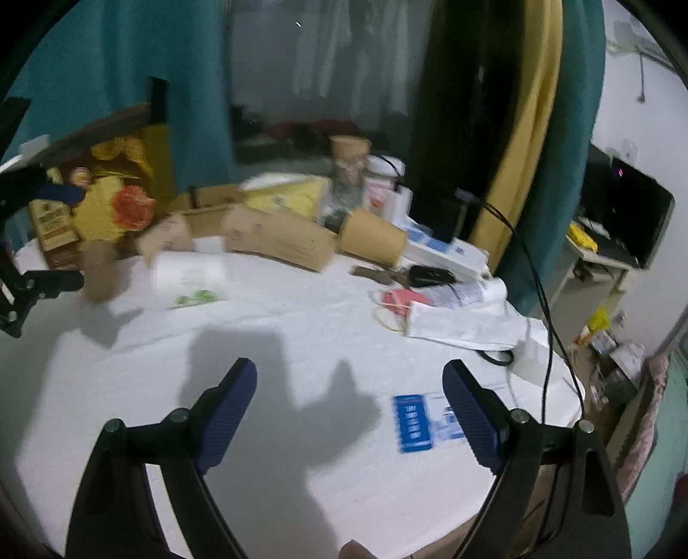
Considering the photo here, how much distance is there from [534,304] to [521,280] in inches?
4.43

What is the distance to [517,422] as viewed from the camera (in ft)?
0.206

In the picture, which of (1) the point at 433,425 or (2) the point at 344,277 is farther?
(2) the point at 344,277

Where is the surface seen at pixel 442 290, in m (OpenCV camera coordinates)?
(0.116, 0.004, 0.308)

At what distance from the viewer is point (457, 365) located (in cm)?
10.2

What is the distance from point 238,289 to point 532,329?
1.176ft

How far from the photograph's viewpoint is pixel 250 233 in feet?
1.085

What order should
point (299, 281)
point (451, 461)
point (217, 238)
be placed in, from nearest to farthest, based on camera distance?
point (451, 461) < point (299, 281) < point (217, 238)

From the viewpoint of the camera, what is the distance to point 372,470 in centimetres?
16.4

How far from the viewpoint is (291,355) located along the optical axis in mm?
245

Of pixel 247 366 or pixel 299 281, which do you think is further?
pixel 299 281

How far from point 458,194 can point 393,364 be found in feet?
0.833

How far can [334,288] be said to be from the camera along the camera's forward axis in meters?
0.325

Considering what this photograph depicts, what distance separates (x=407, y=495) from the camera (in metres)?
0.148

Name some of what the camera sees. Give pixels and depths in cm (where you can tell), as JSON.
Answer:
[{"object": "white cup", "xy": [188, 270], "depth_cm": 25.0}, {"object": "cracker box", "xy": [94, 201]}, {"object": "black cable", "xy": [545, 308]}]

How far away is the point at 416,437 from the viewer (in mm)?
185

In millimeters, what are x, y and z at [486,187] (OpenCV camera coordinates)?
(436, -313, 699)

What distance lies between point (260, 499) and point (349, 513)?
6.5 cm
